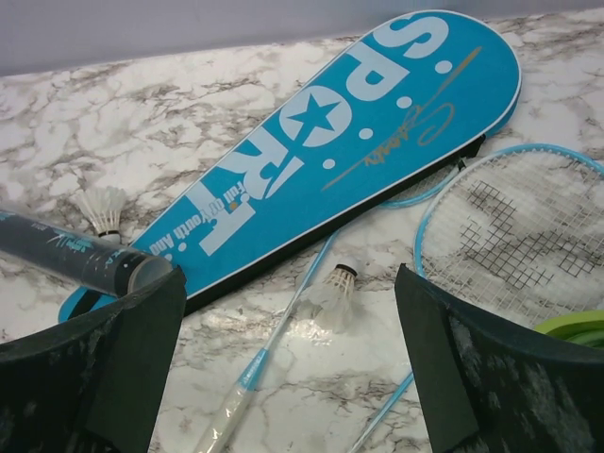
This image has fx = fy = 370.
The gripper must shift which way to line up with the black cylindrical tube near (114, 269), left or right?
Left

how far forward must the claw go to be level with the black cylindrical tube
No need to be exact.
152 mm

